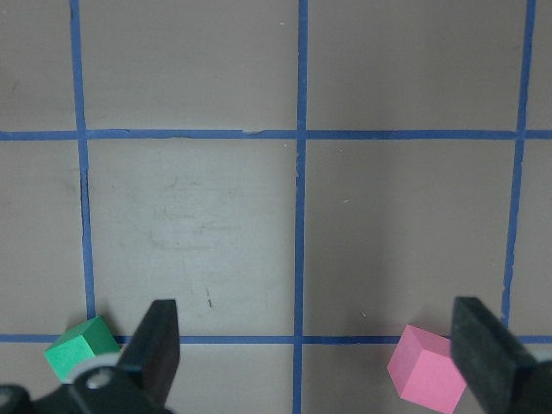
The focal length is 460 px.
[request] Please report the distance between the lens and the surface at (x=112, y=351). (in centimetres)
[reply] Approximately 51.9 cm
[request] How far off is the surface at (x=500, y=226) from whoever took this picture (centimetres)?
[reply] Approximately 50.9 cm
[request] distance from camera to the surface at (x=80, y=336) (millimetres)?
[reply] Approximately 483 mm
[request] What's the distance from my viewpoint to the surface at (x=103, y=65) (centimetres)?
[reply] Approximately 48.3 cm
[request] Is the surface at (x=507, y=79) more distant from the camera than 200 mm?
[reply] Yes
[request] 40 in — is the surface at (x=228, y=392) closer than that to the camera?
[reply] Yes
